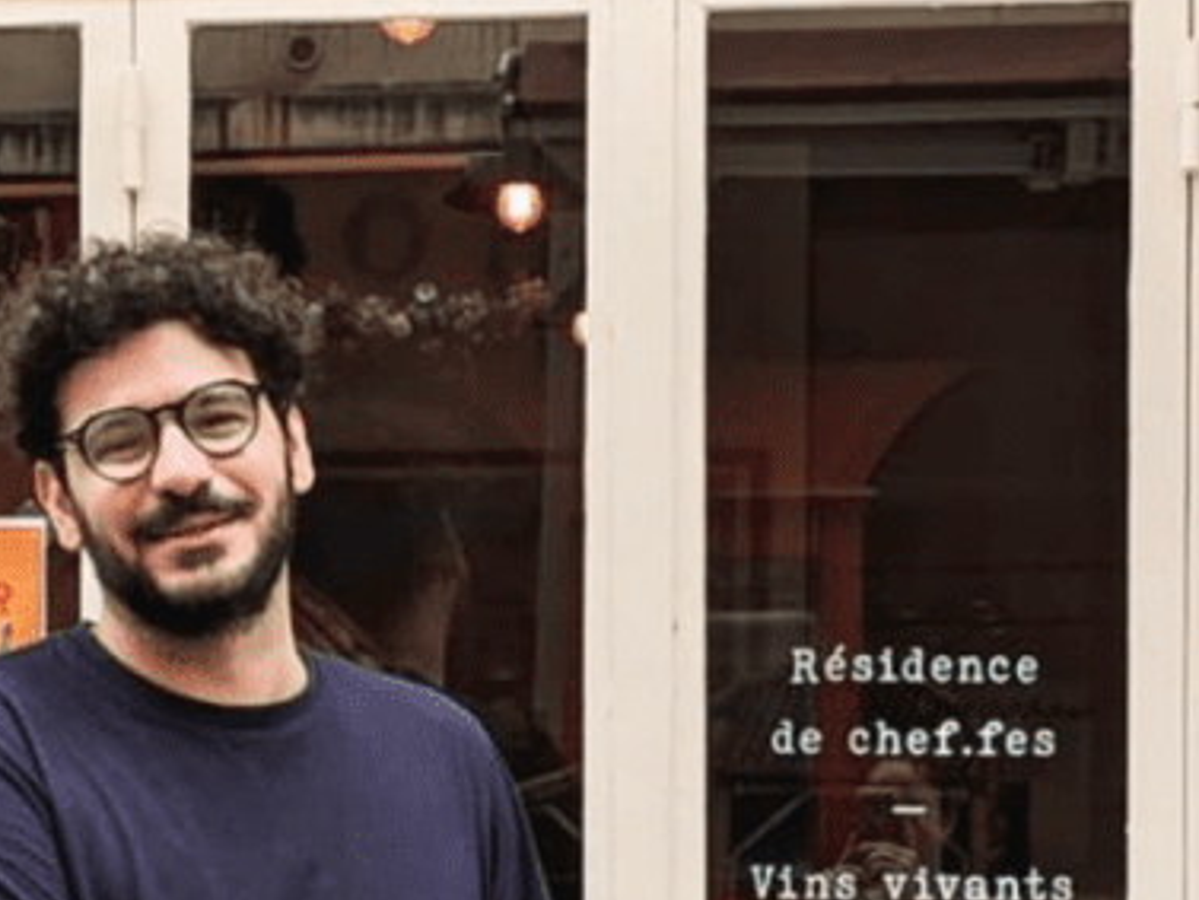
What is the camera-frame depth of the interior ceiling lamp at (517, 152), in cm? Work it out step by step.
Opposite edges: (523, 52), (454, 210)
Actual size across the line of sight ~ 17.4 cm
Size in the image = sqrt((523 - 454)**2 + (210 - 52)**2) = 172 px
Focal length ~ 3070 px
Distance = focal length * actual size / size in the image = 3070 * 17.4 / 172 = 310.6 cm
